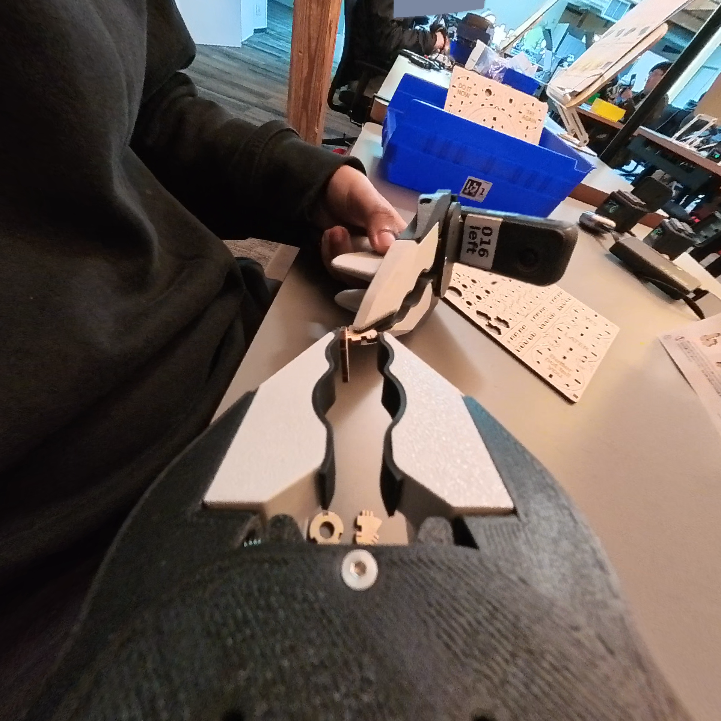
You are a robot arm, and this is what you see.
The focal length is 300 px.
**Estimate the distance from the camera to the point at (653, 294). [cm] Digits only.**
46.9

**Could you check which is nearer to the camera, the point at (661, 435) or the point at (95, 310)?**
point at (95, 310)

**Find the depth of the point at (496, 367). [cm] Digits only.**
26.7

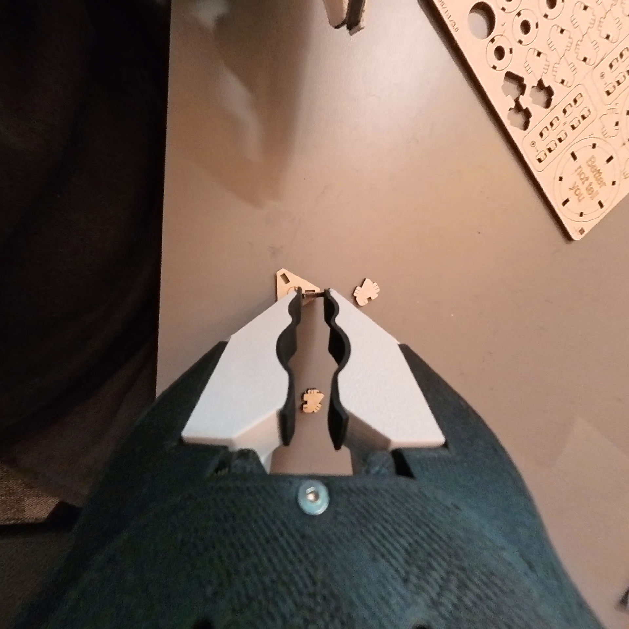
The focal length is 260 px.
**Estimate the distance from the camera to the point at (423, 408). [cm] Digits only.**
7.1

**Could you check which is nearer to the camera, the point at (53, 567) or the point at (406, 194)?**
point at (406, 194)

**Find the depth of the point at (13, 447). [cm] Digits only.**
19.9

